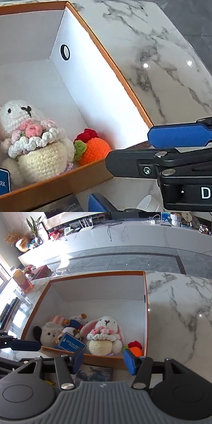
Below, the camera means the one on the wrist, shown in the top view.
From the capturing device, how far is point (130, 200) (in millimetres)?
358

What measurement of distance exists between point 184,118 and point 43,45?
0.273 metres

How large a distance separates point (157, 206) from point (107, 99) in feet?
0.491

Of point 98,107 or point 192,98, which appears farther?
point 192,98

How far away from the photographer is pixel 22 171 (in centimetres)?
26.7

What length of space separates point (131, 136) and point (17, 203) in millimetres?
149

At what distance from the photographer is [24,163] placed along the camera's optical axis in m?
0.264

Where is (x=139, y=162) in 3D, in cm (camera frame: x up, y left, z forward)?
(-3.4, -2.1, 16.8)

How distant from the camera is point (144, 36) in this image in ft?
1.915

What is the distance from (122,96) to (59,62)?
146mm

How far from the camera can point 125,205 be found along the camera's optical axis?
13.80 inches

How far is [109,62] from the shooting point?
316 millimetres

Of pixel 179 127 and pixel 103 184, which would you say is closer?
pixel 179 127

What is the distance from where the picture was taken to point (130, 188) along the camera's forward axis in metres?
0.368

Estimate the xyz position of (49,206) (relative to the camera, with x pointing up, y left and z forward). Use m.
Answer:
(-0.111, 0.060, 0.287)

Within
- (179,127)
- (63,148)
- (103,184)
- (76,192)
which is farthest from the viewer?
(103,184)

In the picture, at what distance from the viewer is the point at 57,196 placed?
28.3cm

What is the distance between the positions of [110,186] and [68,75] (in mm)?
168

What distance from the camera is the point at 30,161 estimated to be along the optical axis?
0.860 ft

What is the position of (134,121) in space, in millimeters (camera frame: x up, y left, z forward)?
(-16, -32, 305)

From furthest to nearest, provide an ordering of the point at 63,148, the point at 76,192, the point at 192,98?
1. the point at 192,98
2. the point at 76,192
3. the point at 63,148

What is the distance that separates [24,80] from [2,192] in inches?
7.66

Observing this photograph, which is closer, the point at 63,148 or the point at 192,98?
the point at 63,148
